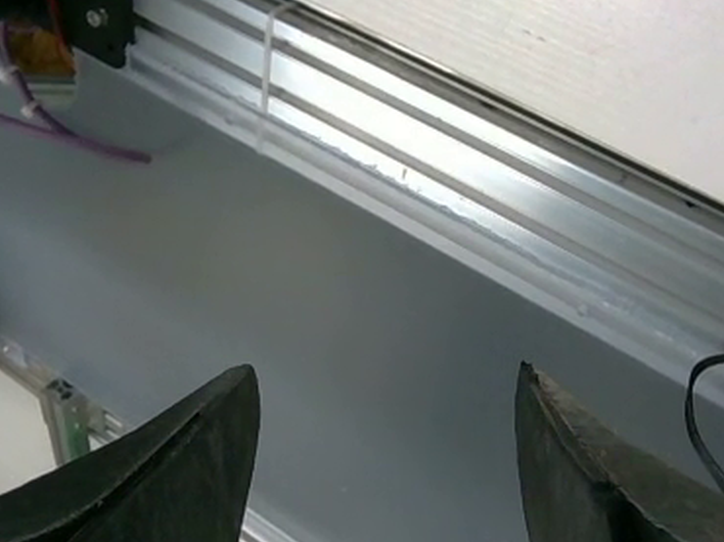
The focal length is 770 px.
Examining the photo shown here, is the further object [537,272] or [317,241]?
[317,241]

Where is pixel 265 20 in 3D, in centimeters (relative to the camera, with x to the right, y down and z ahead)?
(-5.3, -13.7, 42.9)

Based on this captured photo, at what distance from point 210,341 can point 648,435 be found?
1.168ft

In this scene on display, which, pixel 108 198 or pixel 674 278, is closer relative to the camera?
pixel 674 278

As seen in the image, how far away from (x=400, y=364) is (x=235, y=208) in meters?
0.153

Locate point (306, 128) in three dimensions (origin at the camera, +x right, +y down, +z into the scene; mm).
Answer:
(-32, -83, 452)

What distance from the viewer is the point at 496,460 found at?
50.5 centimetres

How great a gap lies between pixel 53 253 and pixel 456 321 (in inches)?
16.36

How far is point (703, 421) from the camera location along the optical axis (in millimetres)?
394

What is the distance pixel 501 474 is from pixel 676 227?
23.0 cm

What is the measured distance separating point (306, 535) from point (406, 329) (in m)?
0.318

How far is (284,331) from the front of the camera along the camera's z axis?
567 mm

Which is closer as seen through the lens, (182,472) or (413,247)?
(182,472)

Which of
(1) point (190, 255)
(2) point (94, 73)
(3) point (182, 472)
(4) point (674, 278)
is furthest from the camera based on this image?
(1) point (190, 255)

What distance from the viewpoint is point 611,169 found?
35.5 centimetres

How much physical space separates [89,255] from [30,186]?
0.075 m

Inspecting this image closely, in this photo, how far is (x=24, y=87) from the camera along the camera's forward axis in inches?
23.02

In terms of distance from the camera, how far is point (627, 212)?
0.361 metres

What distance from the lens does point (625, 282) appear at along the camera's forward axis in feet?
1.249

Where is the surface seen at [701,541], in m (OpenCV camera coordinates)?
(0.030, 0.024, 0.065)

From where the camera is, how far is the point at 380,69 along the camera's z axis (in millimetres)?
401

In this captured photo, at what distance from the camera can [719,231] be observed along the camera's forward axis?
340 millimetres

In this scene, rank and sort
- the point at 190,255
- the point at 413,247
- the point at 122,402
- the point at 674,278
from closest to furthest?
the point at 674,278, the point at 413,247, the point at 190,255, the point at 122,402
